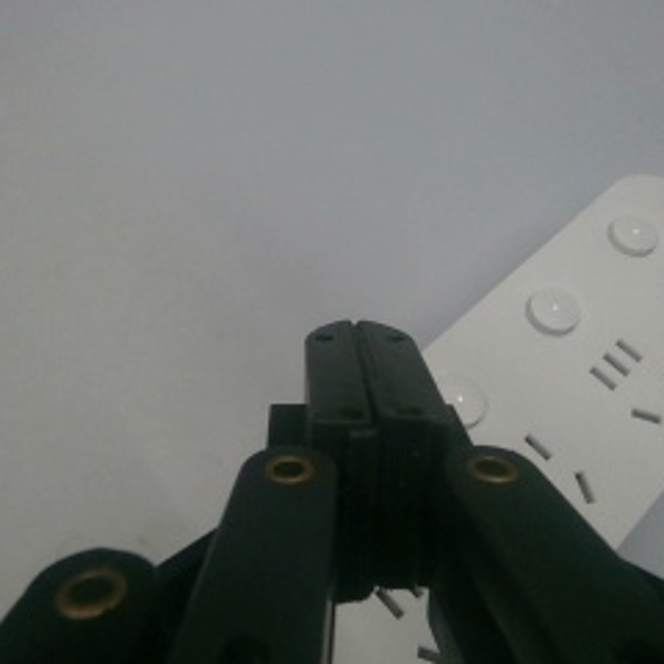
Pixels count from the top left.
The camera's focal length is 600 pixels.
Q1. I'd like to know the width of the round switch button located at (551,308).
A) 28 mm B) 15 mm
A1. B)

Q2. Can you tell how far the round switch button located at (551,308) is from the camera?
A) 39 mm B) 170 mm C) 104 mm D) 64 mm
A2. B)

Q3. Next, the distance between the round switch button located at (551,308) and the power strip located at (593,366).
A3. 19 mm

